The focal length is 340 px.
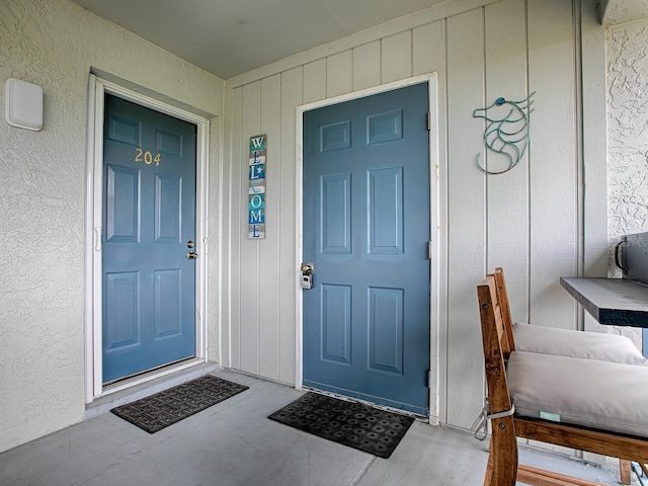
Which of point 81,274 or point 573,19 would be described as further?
point 81,274

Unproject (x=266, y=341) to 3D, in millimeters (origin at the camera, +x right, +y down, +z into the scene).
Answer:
(-451, 778, 2668)

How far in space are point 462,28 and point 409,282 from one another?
152 centimetres

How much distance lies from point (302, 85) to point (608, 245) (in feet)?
7.02

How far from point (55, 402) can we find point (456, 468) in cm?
217

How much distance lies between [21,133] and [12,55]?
0.40 metres

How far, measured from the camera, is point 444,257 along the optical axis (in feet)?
6.57

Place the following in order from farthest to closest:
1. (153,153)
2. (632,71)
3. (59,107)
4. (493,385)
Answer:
(153,153) > (59,107) > (632,71) > (493,385)

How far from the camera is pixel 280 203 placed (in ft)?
8.57

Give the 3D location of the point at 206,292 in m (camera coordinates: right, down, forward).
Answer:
(-1.03, 0.43, 2.95)

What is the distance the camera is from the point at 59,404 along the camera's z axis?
1.93m

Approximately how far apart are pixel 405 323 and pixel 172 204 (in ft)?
6.57

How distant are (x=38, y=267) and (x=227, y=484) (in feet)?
5.02

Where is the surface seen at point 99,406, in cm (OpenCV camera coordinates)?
(-139, 101, 210)

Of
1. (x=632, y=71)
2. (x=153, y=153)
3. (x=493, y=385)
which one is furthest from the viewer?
(x=153, y=153)

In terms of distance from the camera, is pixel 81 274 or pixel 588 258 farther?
pixel 81 274

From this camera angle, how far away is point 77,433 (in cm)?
189

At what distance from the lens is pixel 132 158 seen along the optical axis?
2.46m

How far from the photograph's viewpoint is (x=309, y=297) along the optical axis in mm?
2479

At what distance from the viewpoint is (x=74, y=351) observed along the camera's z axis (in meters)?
2.00

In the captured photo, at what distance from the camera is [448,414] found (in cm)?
196

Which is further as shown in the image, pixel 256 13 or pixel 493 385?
pixel 256 13

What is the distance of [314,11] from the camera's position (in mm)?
2084
